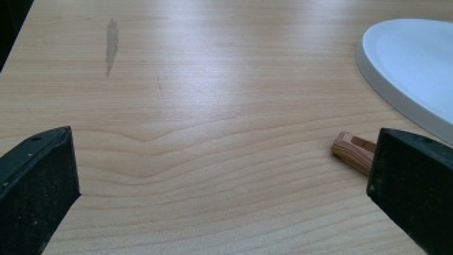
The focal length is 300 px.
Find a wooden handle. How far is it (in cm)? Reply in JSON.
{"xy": [353, 149], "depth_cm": 16.0}
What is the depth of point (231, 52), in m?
0.246
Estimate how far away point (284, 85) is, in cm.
21.7
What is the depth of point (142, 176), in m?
0.148
